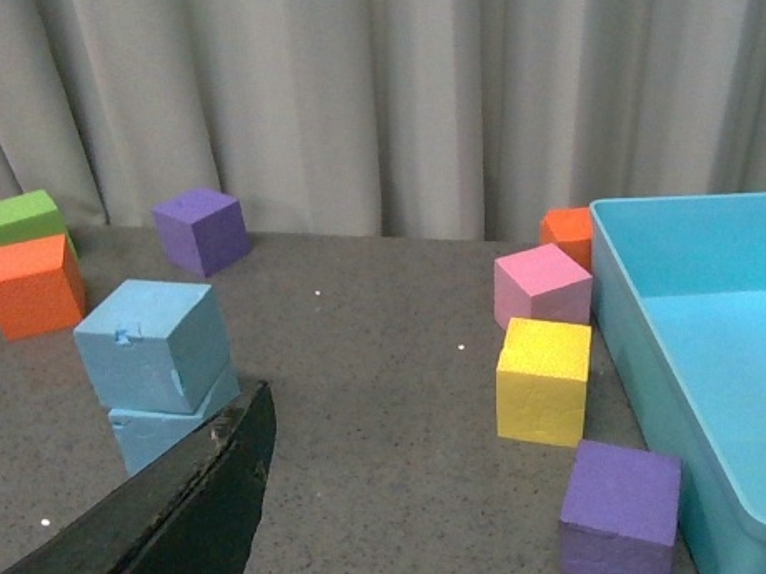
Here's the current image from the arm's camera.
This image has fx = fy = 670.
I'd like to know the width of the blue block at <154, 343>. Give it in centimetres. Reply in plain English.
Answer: The breadth of the blue block at <154, 343> is about 8.8 cm.
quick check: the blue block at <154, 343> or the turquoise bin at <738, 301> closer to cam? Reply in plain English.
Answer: Between the blue block at <154, 343> and the turquoise bin at <738, 301>, the one that comes first in depth is the blue block.
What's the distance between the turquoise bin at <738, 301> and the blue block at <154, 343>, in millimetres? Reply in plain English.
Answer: The turquoise bin at <738, 301> and the blue block at <154, 343> are 476 mm apart.
